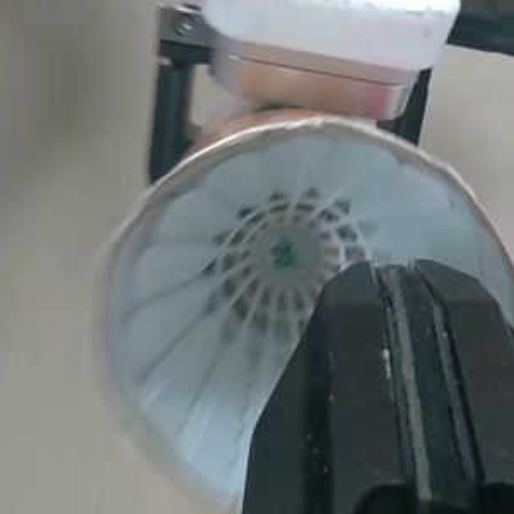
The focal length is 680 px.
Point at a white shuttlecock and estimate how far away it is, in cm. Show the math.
Pixel: (226, 253)
Edge pixels: (118, 390), (455, 175)
Size in the image = √((455 - 118)² + (390 - 175)²) = 400 px
Real size ≈ 7.0 cm
Depth = focal length × real size / size in the image = 680 × 7.0 / 400 = 11.9 cm
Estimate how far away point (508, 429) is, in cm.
6.1
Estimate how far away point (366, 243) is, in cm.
13.2
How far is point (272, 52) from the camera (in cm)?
13.1
